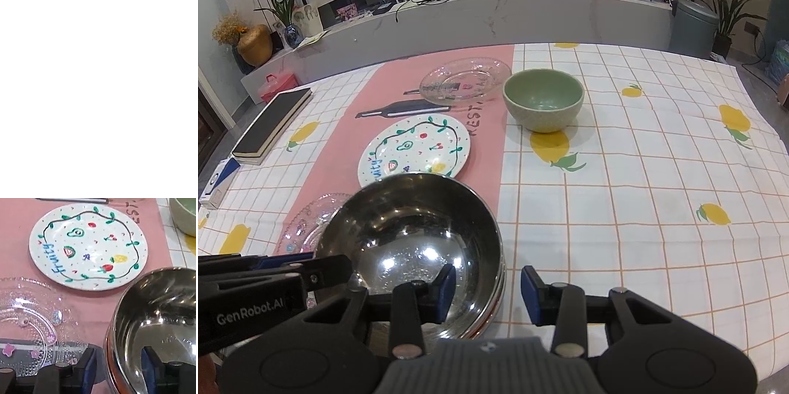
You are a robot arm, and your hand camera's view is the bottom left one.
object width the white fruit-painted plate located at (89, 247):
6 inches
